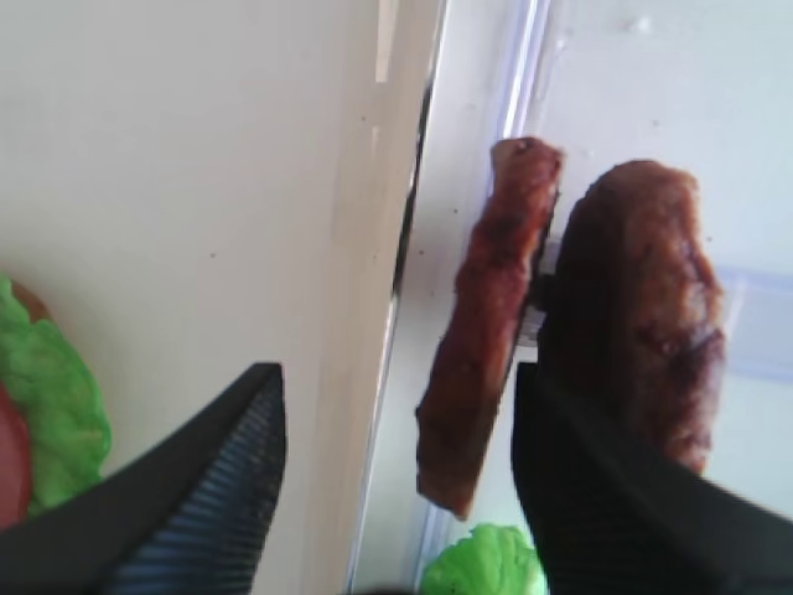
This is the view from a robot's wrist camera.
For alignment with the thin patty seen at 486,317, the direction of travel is right.
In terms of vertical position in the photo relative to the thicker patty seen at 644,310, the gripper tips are further down.
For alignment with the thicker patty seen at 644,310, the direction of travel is right.
